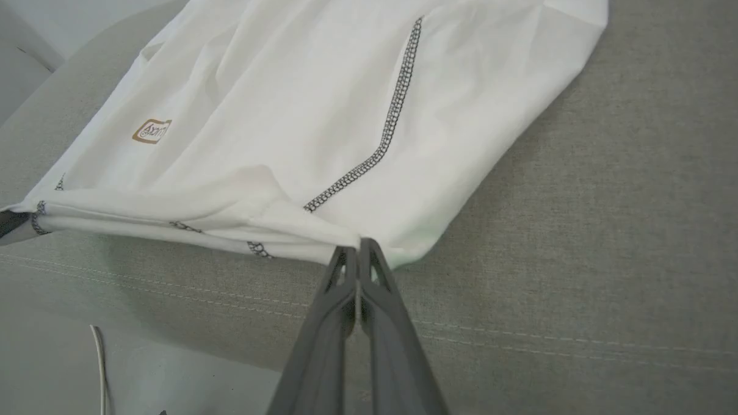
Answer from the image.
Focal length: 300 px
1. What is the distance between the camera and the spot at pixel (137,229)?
15.2 centimetres
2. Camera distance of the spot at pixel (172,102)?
24.4 centimetres
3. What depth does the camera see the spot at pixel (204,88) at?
23.7 centimetres
